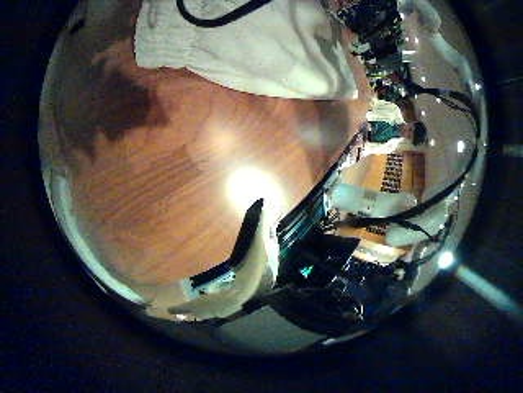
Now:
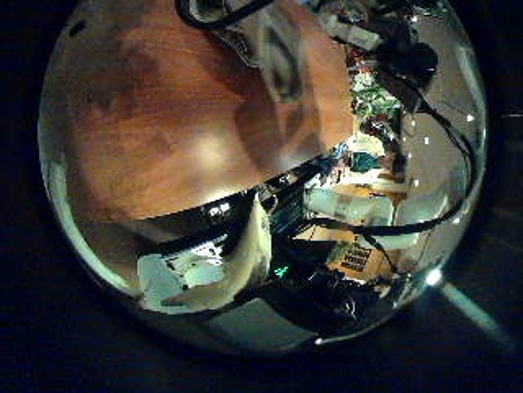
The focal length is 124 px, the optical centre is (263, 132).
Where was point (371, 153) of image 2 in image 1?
[389, 121]
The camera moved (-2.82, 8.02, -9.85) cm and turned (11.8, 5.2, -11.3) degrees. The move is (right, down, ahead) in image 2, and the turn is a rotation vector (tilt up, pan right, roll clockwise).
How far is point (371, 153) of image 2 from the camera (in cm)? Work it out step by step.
In image 1: (389, 121)
Lens distortion: too large to triangulate
Estimated depth ≈ 91.5 cm
